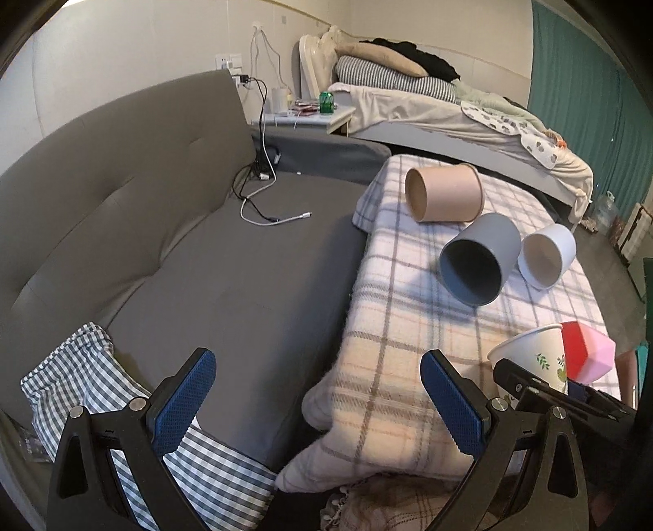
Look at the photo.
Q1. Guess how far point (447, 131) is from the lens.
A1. around 115.7cm

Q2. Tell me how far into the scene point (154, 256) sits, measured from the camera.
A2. around 55.2cm

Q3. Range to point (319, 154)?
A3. around 81.6cm

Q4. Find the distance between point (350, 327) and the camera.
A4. around 21.2cm

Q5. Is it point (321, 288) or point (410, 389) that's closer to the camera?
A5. point (410, 389)

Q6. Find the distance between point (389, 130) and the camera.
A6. around 128.7cm

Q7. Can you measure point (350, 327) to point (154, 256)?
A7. around 57.4cm

